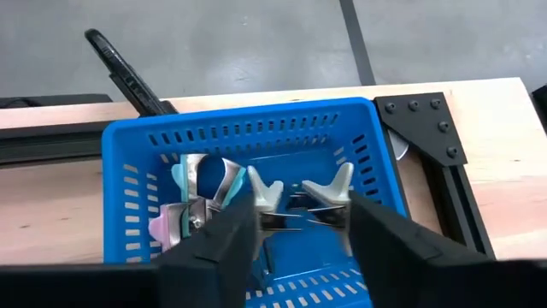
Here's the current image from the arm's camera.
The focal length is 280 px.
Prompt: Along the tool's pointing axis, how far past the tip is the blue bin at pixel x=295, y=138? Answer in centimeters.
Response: 9.0 centimetres.

